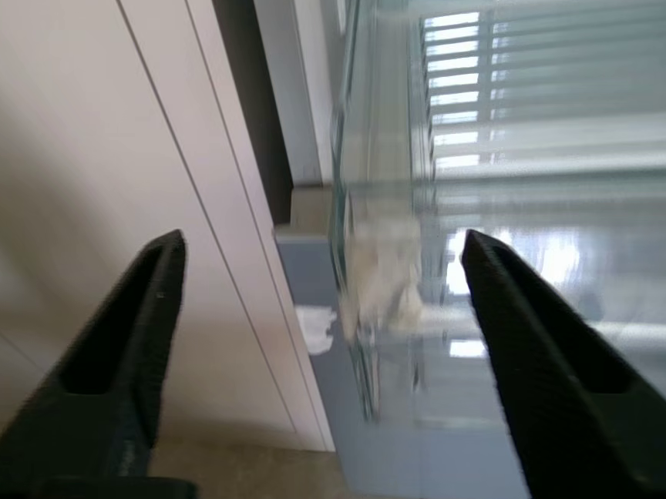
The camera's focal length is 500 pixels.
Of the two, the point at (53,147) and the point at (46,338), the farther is the point at (46,338).
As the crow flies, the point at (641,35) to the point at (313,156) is 0.244 metres.
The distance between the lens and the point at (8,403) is 0.990 metres.
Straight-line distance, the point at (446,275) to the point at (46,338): 0.653 metres.
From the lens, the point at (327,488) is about 1.010 metres away.
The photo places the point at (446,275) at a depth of 0.432 metres.
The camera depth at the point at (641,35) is 0.357 metres.
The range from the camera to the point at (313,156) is 0.432 metres.
